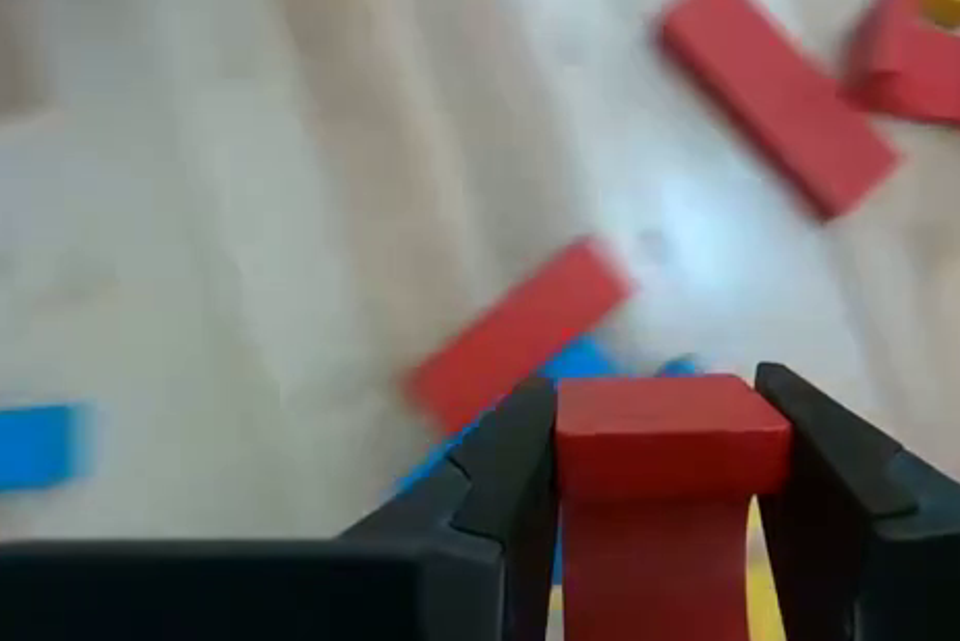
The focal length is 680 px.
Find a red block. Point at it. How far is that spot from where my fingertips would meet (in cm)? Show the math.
Where the fingertips would meet: pixel (637, 403), depth ≈ 10.9 cm
Red block: pixel (817, 140), depth ≈ 21.7 cm
Ahead = object depth - fingertip depth = 21.7 - 10.9 = 10.8 cm
Right of the fingertips ≈ 6.9 cm
Down from the fingertips ≈ -6.7 cm
Total distance = √(ahead² + right² + down²) = √(10.8² + 6.9² + (-6.7)²) = 14.5 cm
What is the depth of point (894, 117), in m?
0.231
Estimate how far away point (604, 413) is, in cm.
8.7
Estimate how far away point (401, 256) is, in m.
0.230
